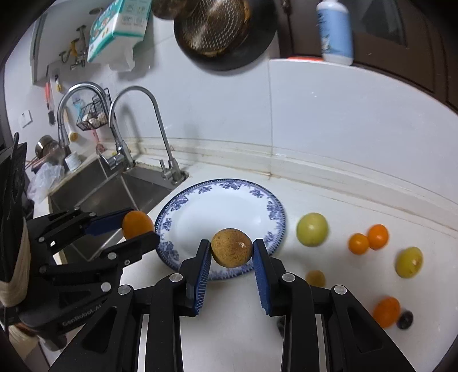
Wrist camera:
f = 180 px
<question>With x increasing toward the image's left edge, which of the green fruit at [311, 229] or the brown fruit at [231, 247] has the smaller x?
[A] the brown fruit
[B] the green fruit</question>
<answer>[B] the green fruit</answer>
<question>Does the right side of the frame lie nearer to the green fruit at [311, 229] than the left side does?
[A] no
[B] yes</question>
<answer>[B] yes</answer>
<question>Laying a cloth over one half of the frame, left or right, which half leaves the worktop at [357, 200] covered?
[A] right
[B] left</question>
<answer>[A] right</answer>
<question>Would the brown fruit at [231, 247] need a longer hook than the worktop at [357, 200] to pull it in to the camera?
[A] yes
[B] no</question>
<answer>[B] no</answer>
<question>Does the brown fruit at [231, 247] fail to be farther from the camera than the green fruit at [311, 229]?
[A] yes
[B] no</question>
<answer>[A] yes</answer>
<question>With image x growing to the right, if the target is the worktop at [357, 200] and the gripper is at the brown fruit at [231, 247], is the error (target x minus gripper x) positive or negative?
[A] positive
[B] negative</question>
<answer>[A] positive</answer>
